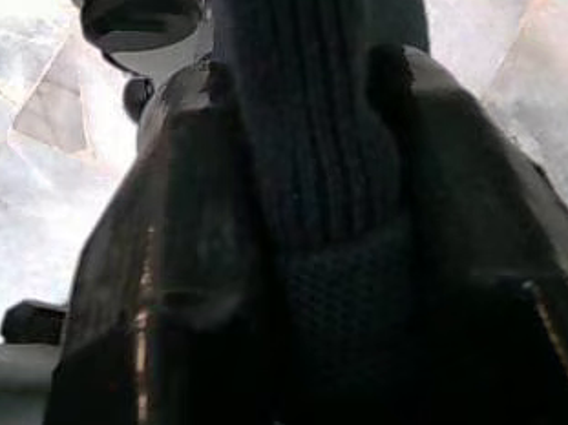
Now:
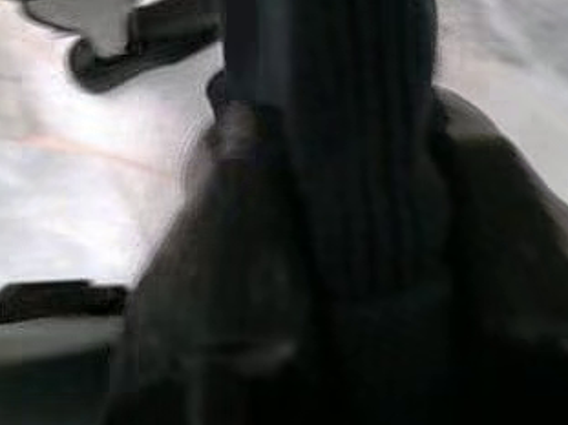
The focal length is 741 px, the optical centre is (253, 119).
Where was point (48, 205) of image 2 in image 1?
[71, 215]
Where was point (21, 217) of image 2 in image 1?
[44, 219]
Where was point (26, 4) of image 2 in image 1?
[107, 53]
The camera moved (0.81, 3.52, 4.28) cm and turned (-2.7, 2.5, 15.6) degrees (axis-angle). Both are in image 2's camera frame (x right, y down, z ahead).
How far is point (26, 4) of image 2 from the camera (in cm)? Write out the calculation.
Match in image 1: (107, 53)
Lens distortion: small
With the camera's turn undone = (107, 53) rotated by (2.7, -2.5, -15.6) degrees = (55, 64)
Parallax in y = 64 - 4 = 60 px
Pixels from centre = 64 - 119 = -55 px
Depth = (focal length * move down - pixels from centre * move ahead) / parallax = (741 * 3.52 - (-55) * 4.28) / 60 = (2608.32 - (-235.4)) / 60 = 2843.72 / 60 = 47.4 cm
